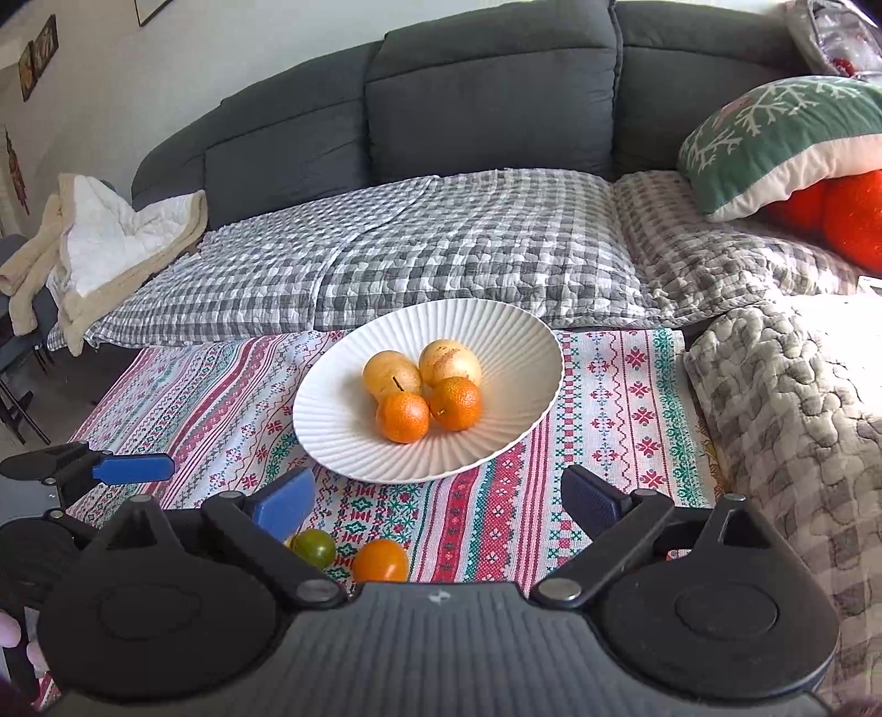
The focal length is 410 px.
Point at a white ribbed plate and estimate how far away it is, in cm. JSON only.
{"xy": [516, 349], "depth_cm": 32.7}
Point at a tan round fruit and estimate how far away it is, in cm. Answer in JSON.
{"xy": [445, 357], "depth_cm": 30.1}
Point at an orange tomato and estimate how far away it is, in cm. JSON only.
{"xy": [381, 561], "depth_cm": 20.9}
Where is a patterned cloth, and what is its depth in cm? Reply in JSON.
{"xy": [580, 250], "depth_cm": 39.7}
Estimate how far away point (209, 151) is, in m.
0.999
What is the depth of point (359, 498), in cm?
27.3
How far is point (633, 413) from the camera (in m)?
0.276
